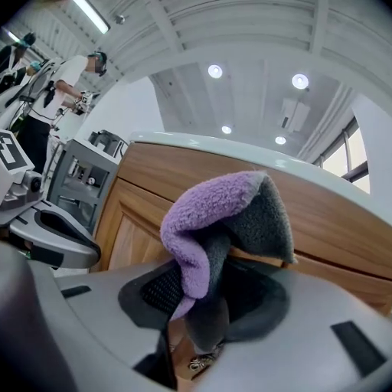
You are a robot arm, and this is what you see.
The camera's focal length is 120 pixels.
Would the cloth @ (217, 230) be more than 5 centimetres from the camera in this shot? (Y/N) -> Y
Which is closest to the camera between pixel (130, 132) and pixel (139, 225)? -> Pixel (139, 225)
What's the distance from my viewpoint to pixel (265, 137), in centimetres? -> 463.7 centimetres
